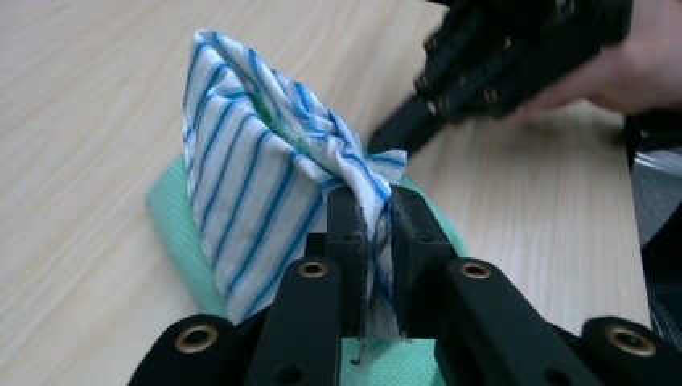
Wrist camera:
Prompt: Is the striped cloth @ x=258, y=176 more in the foreground than point x=53, y=124? Yes or no?
Response: yes

Prompt: Is point x=182, y=340 more in the foreground than point x=216, y=86? Yes or no?
Response: yes

Prompt: Is point x=293, y=253 more in the foreground than point x=610, y=116? Yes or no?
Response: yes

Prompt: Is point x=351, y=108 more in the foreground than point x=612, y=298? Yes or no?
Response: no

Prompt: Any idea how far point x=216, y=86 is from the striped cloth @ x=258, y=176?
Response: 4.9 cm

Prompt: Estimate the real-world distance between point x=53, y=124 and point x=182, y=340.
Response: 25.4 cm

